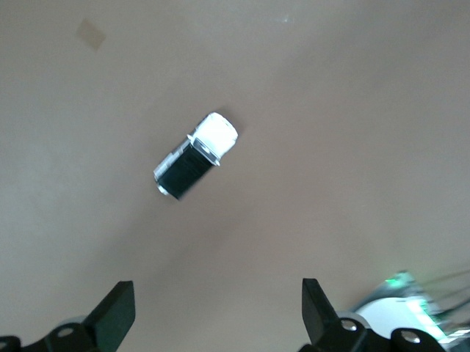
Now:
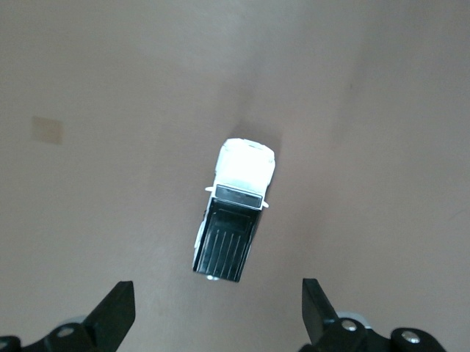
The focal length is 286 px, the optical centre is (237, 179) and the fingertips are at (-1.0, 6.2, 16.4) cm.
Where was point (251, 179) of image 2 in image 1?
[217, 144]
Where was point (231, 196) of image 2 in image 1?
[201, 149]
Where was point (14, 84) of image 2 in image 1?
out of view
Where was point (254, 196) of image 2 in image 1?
[214, 155]
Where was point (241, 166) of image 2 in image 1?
[214, 133]
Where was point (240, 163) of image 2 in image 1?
[215, 131]
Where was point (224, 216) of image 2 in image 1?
[192, 158]
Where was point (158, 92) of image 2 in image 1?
[185, 57]
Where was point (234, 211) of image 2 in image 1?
[199, 158]
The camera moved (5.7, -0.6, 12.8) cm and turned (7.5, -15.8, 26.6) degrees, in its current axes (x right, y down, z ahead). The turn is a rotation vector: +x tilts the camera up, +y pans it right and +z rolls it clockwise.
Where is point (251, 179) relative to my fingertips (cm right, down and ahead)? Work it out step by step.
Match in image 1: (217, 144)
Lens distortion: small
With the camera's turn undone = (217, 144) rotated by (-7.5, 15.8, -26.6) degrees = (289, 175)
Parallax in x = 289 - 251 = 38 px
Pixels from centre = 289 - 237 = 52 px
Depth = (focal length * move right - pixels from centre * move ahead) / parallax = (286 * 5.7 - 52 * 12.8) / 38 = (1630.2 - 665.6) / 38 = 964.6 / 38 = 25.4 cm
Right of the camera = (x - centre x) * depth / focal length = (251 - 237) * 25.4 / 286 = 1.2 cm
Down from the camera = (y - centre y) * depth / focal length = (179 - 179) * 25.4 / 286 = 0.0 cm
From the fingertips = (right, down, depth) - fingertips = (1.2, 0.0, 25.4) - (-1.0, 6.2, 16.4) = (2.2, -6.2, 9.0) cm
Between the fingers? no
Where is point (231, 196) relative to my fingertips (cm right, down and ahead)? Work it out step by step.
Match in image 1: (201, 149)
Lens distortion: small
With the camera's turn undone = (201, 149) rotated by (-7.5, 15.8, -26.6) degrees = (277, 187)
Parallax in x = 277 - 231 = 46 px
Pixels from centre = 277 - 237 = 40 px
Depth = (focal length * move right - pixels from centre * move ahead) / parallax = (286 * 5.7 - 40 * 12.8) / 46 = (1630.2 - 512) / 46 = 1118.2 / 46 = 24.3 cm
Right of the camera = (x - centre x) * depth / focal length = (231 - 237) * 24.3 / 286 = -0.5 cm
Down from the camera = (y - centre y) * depth / focal length = (196 - 179) * 24.3 / 286 = 1.4 cm
From the fingertips = (right, down, depth) - fingertips = (-0.5, 1.4, 24.3) - (-1.0, 6.2, 16.4) = (0.5, -4.8, 7.9) cm
Between the fingers? no
